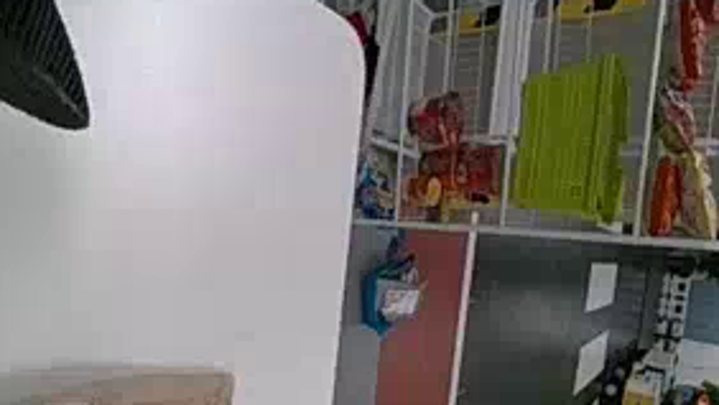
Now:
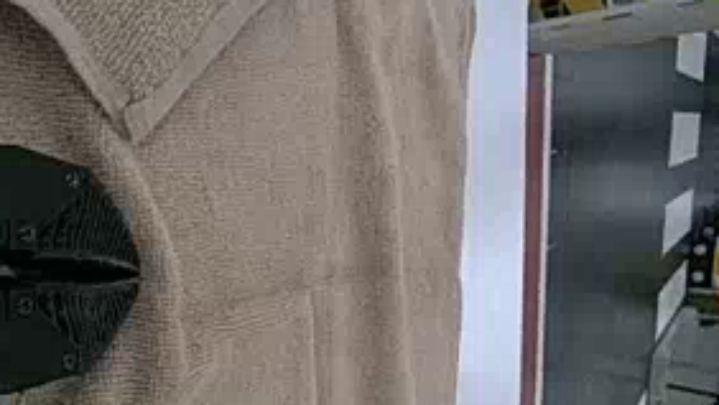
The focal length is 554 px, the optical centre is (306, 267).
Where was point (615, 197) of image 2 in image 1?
[530, 340]
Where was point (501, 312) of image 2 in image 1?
out of view
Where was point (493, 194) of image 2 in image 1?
out of view
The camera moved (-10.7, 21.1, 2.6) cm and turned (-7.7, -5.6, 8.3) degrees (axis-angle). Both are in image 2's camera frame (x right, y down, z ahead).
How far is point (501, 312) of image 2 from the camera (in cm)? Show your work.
In image 1: out of view, so can't triangulate
Depth ≈ 44.1 cm
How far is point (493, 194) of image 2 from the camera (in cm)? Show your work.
In image 1: out of view, so can't triangulate
Depth ≈ 41.2 cm
